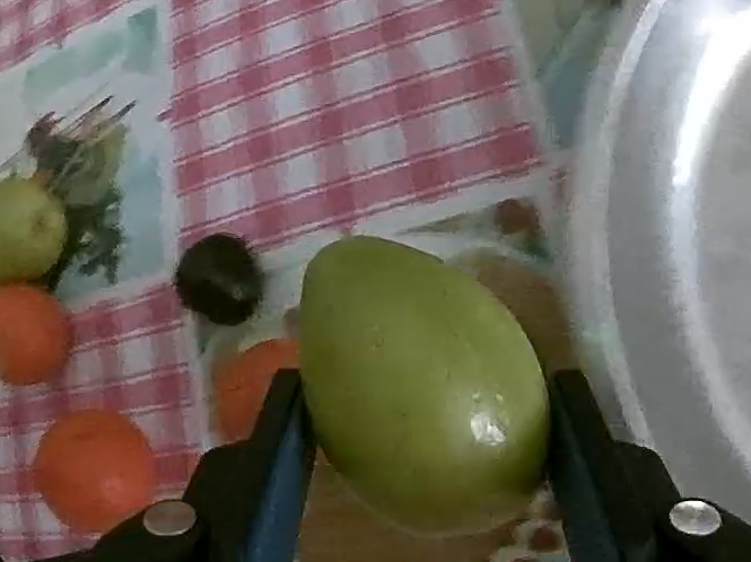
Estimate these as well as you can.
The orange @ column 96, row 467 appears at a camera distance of 17.6 centimetres.
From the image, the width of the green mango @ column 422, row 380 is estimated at 3.7 centimetres.
